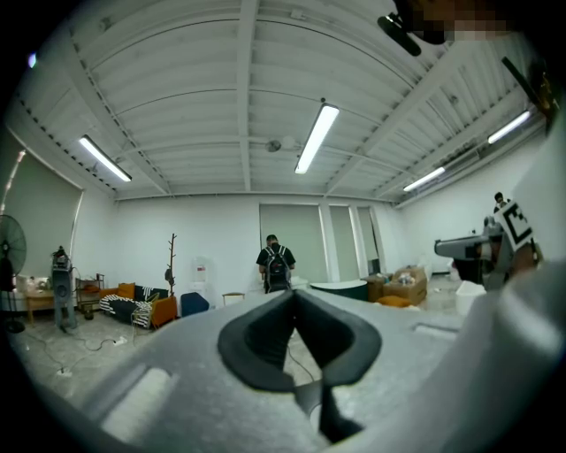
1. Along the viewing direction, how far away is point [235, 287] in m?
Approximately 2.32 metres.
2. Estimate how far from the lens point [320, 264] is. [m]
It's about 3.02 metres away.
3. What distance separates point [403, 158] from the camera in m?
Depth: 2.16 metres.
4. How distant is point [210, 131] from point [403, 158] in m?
Roughly 3.54 metres.
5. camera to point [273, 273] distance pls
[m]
Roughly 1.73 metres from the viewpoint.
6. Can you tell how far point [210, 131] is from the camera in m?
Point [210, 131] sits about 1.41 metres away.
